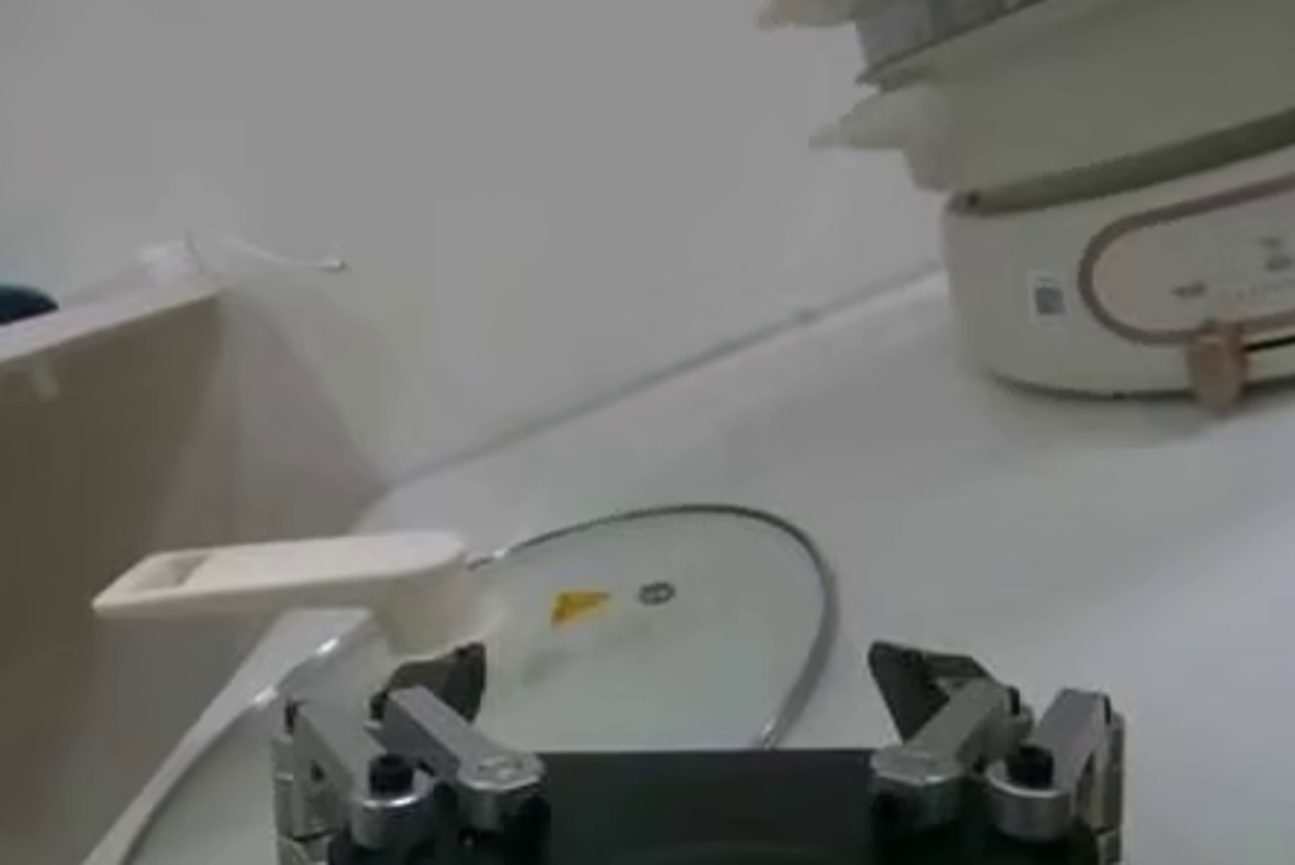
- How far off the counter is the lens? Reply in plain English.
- The camera is at 16.7 centimetres.
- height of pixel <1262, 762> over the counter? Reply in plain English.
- Its height is 0.0 centimetres.
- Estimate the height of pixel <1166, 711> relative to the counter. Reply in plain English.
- Its height is 0.0 centimetres.
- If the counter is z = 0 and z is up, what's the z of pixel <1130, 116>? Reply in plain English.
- Its height is 11.4 centimetres.
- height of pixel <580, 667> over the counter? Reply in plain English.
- Its height is 1.7 centimetres.
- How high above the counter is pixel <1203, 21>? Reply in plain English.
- It's 13.6 centimetres up.
